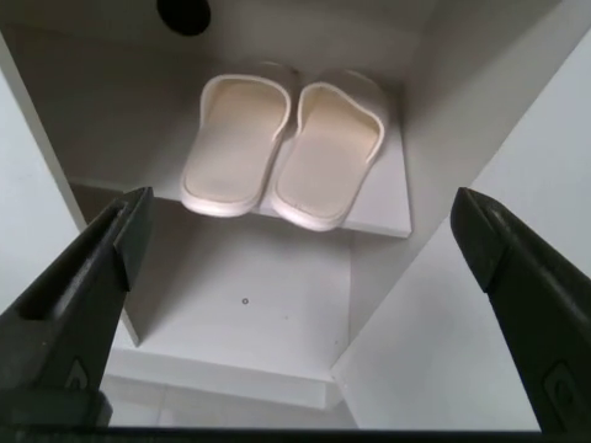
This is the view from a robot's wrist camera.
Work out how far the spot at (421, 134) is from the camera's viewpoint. 15.6 inches
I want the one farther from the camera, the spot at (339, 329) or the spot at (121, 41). the spot at (339, 329)
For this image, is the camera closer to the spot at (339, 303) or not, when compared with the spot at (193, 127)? nope
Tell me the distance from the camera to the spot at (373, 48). 18.5 inches
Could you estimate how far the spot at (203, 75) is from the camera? 17.9 inches
